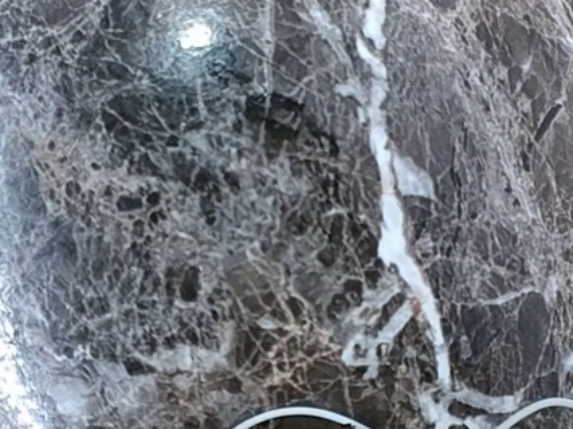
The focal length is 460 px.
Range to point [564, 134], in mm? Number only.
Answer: 117
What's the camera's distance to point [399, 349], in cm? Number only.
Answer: 10.4
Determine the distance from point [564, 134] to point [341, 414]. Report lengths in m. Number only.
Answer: 0.099
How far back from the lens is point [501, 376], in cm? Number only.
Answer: 10.7
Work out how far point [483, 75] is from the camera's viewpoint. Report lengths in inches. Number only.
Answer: 4.5
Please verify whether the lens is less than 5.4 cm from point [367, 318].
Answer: No.
